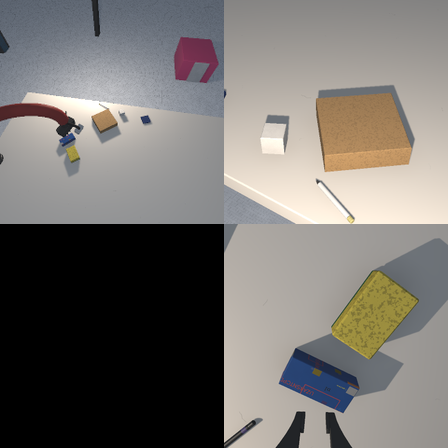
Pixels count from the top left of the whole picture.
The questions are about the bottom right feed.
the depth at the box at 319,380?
about 27.2 cm
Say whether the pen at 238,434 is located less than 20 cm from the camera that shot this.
no
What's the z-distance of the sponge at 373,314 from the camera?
about 24.7 cm
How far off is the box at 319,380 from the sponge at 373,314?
about 10.6 cm
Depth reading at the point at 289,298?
about 26.9 cm
